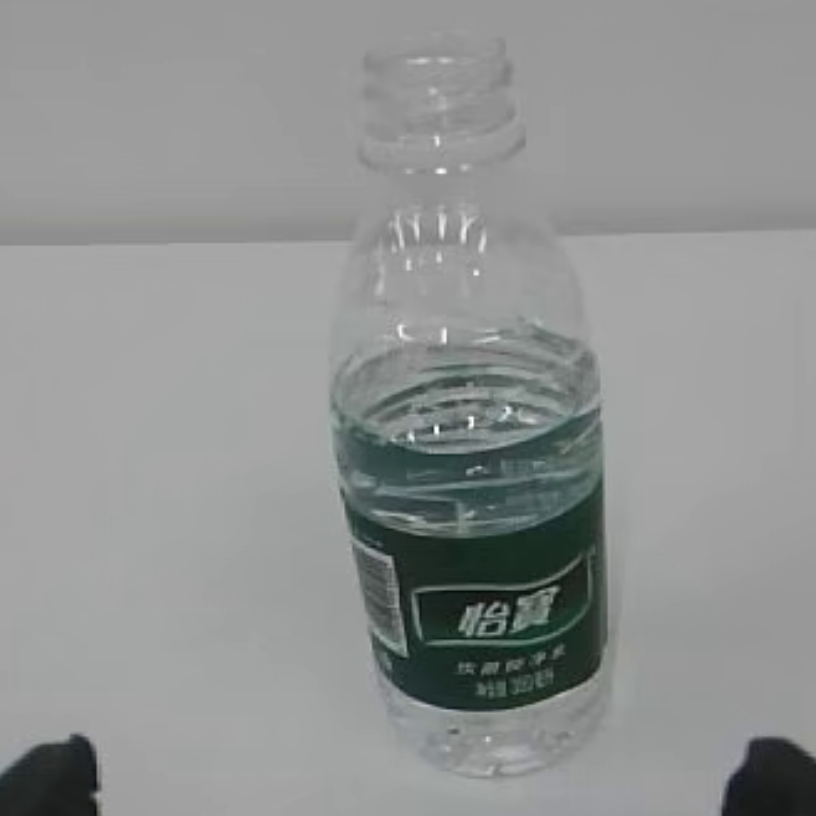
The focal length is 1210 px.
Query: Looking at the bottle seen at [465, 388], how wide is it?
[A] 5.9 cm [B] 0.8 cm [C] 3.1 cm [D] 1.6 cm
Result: A
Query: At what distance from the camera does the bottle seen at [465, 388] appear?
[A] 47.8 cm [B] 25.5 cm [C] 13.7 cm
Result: B
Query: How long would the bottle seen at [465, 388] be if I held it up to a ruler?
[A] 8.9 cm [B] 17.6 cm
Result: B
